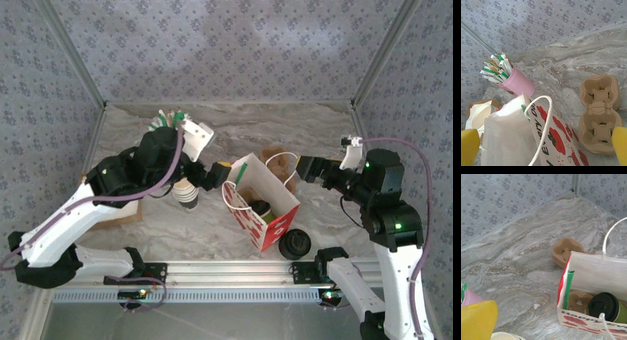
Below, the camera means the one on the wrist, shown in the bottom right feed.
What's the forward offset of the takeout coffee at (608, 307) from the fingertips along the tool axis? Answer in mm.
It's 186 millimeters.

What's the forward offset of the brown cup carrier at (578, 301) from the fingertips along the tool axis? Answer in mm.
It's 282 millimeters.

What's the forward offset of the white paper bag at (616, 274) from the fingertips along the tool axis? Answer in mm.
It's 194 millimeters.

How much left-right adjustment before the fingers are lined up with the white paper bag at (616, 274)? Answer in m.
It comes to 0.119 meters to the right.

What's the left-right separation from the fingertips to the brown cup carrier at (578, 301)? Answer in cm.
About 4.7 centimeters to the right.

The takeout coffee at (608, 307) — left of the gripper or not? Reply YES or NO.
NO

